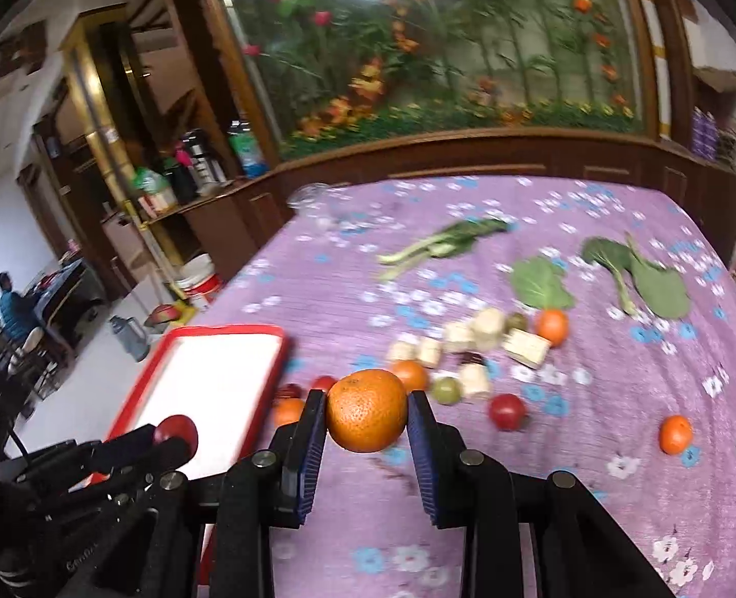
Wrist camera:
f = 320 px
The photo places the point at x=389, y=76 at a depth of 4 feet.
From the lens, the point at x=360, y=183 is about 5 feet away.
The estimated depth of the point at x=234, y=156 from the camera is 5 feet.
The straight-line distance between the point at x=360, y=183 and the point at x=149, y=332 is 6 feet.
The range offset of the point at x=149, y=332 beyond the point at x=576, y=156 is 3 feet.
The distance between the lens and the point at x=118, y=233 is 11 feet.
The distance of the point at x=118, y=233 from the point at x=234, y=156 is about 12 feet.
